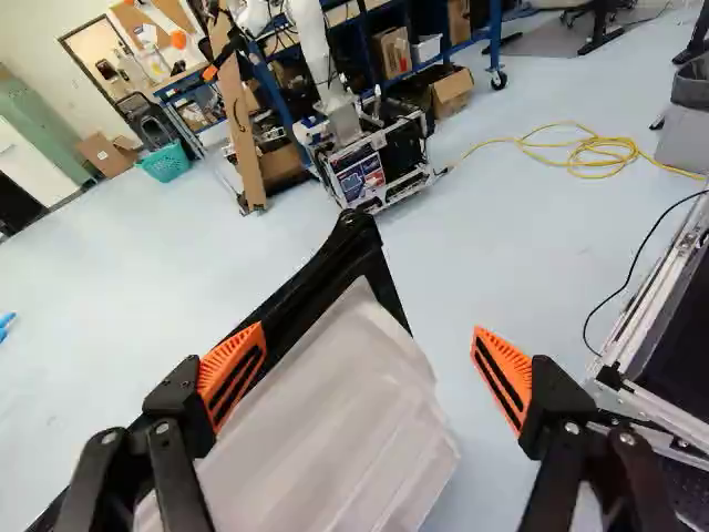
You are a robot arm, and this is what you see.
Query: whats closer to the camera the pale blue floor near (465, 266) or the spot at pixel (649, 133)
Answer in JSON.
Result: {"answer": "pale blue floor near (465, 266)"}
Query: Calculate the distance from the pale blue floor near (465, 266) to the spot at pixel (281, 204). Measure in metres. Answer in JSON.
Result: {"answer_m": 1.49}
Query: Tell me which of the spot at pixel (610, 302) and the spot at pixel (609, 491) sits nearer to the lens. Answer in JSON.
Result: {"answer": "spot at pixel (609, 491)"}
Query: So which is further, the spot at pixel (194, 261) or the spot at pixel (86, 85)? Answer in JSON.
Result: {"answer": "spot at pixel (86, 85)"}
Query: What's the range from the camera to the spot at pixel (275, 197) in metres? Answer in JSON.
Result: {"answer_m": 2.16}
